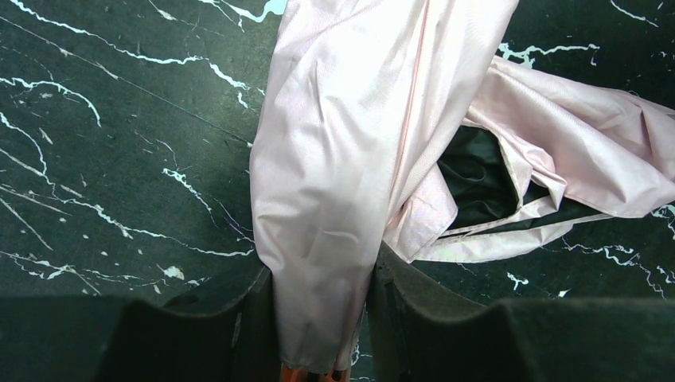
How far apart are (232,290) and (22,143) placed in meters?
0.126

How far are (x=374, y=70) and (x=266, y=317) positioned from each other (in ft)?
0.265

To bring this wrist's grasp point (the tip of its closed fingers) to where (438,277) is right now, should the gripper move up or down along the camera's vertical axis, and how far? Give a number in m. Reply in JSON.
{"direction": "down", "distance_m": 0.028}

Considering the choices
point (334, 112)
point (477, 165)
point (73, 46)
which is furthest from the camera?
point (477, 165)

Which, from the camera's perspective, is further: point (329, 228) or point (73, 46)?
point (73, 46)

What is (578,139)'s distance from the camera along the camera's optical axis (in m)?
0.163

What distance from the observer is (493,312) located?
0.126 ft

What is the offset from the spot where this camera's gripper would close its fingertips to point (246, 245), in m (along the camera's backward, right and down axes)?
(-0.014, -0.038, 0.007)

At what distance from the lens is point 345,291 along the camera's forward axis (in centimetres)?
11.5

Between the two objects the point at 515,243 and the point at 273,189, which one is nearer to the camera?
the point at 273,189

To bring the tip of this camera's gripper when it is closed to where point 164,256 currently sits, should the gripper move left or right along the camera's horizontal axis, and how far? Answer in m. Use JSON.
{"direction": "left", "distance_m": 0.074}

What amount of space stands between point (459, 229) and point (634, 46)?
0.142 metres

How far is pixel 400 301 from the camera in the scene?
75mm

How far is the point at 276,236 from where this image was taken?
109mm

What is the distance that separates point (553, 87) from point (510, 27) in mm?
37

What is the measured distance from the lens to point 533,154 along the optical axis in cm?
17.6

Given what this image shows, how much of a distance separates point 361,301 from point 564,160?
5.17 inches

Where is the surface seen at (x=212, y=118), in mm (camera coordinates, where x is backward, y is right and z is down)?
(-152, -53, -33)

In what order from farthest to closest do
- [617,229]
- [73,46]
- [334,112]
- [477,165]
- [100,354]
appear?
[617,229] > [477,165] > [73,46] > [334,112] > [100,354]

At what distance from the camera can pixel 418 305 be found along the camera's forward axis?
0.068 metres

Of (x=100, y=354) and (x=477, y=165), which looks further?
(x=477, y=165)

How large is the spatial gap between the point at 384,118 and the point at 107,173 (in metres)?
0.120

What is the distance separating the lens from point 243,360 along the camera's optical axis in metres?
0.070

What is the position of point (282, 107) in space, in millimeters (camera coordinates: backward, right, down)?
(-110, -15, -28)

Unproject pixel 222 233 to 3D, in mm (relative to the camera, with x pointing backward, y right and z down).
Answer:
(-161, -51, 18)

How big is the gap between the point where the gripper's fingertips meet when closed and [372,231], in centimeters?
4.1

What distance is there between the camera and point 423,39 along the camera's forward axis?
11.6 centimetres
